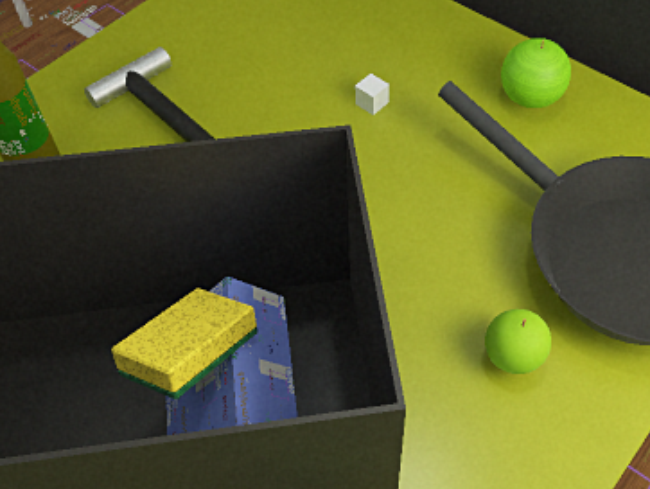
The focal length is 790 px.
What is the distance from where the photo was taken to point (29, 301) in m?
0.798

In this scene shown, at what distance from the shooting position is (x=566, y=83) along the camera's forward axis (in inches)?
37.01

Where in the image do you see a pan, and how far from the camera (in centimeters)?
[638,241], 84.7 centimeters

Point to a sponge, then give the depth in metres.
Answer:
[185,342], 0.625 metres

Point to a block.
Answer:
(372, 94)

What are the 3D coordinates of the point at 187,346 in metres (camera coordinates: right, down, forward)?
(-0.107, 0.079, 0.621)

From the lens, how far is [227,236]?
0.754m

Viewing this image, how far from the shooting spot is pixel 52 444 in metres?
0.737

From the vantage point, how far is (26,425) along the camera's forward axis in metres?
0.750

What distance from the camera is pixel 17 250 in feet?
2.412

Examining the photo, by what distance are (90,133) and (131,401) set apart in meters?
0.370

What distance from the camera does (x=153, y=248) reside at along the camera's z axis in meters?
0.756

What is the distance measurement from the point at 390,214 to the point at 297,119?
18.6cm

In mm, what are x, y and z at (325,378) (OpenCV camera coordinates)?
(1, 130, 765)

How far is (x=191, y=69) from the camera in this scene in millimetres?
1045
